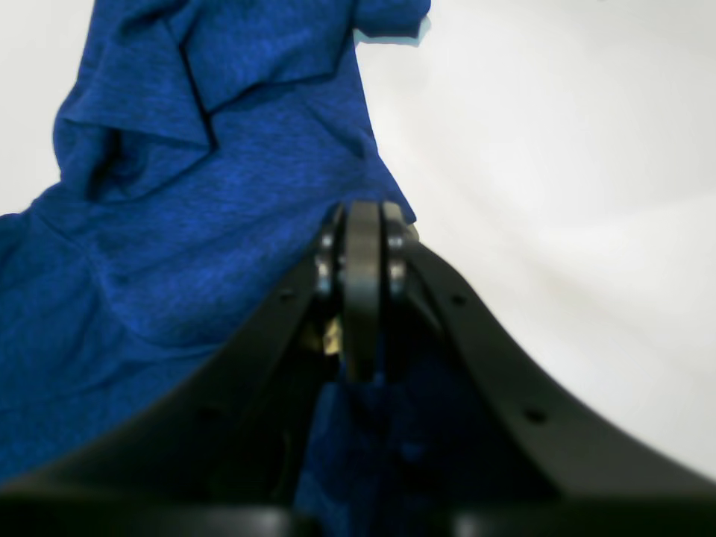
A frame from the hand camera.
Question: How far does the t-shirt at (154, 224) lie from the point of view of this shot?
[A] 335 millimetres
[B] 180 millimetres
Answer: B

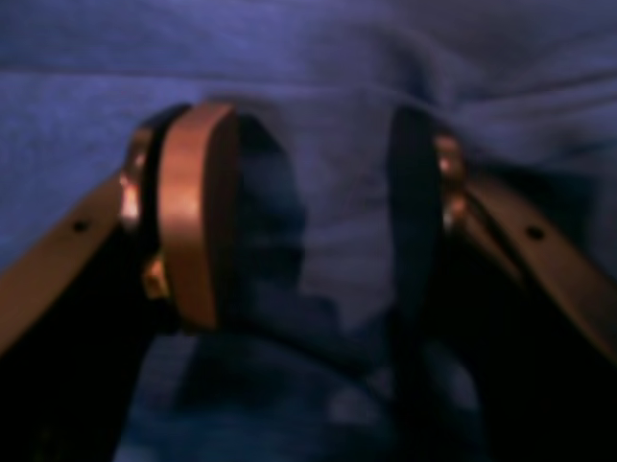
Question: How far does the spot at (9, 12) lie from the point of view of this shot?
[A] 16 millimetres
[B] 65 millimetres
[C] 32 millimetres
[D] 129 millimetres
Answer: D

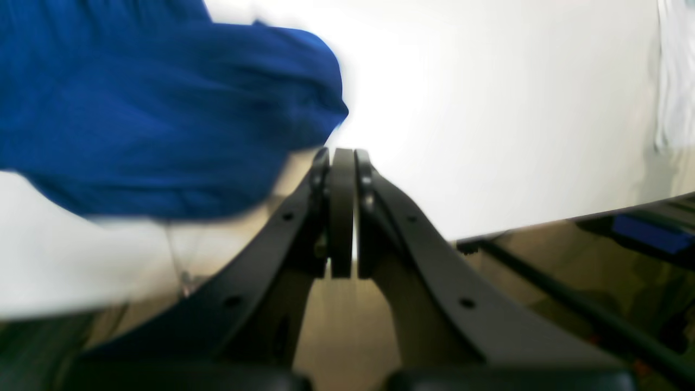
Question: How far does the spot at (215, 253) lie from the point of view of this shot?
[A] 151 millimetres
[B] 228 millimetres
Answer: B

